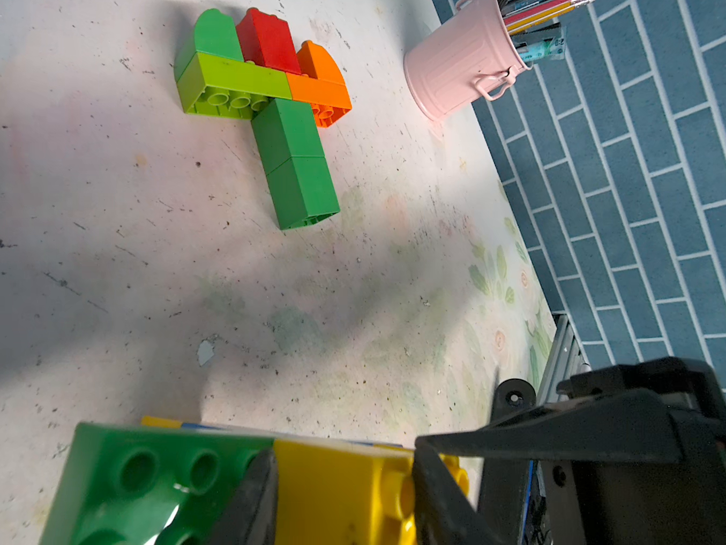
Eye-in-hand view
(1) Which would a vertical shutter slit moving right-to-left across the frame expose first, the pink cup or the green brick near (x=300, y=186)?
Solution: the pink cup
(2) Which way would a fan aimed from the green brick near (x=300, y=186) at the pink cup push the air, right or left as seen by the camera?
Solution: right
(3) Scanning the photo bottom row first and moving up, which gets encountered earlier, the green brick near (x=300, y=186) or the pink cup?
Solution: the green brick
